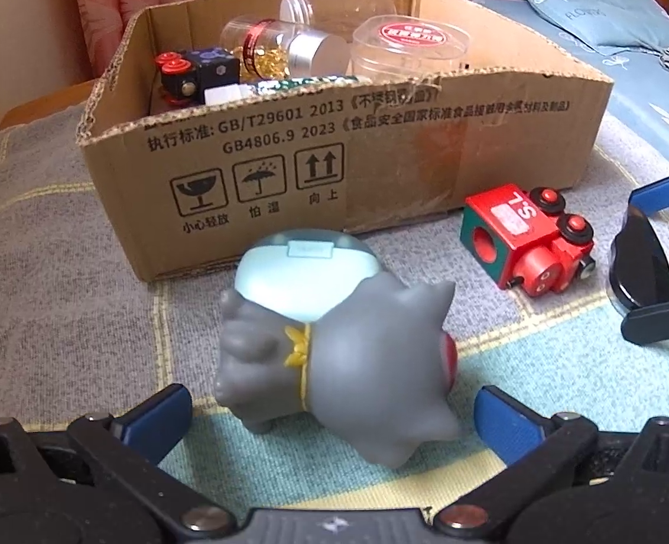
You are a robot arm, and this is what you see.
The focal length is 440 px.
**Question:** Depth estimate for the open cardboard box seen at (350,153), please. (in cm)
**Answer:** 17.2 cm

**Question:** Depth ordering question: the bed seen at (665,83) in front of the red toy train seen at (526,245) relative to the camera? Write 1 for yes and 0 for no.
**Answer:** 0

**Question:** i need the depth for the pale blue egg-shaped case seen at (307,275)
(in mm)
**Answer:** 167 mm

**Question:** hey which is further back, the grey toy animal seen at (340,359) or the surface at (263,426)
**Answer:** the surface at (263,426)

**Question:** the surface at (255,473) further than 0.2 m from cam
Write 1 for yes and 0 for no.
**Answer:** 0

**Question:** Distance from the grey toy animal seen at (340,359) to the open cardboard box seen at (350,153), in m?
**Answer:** 0.088 m

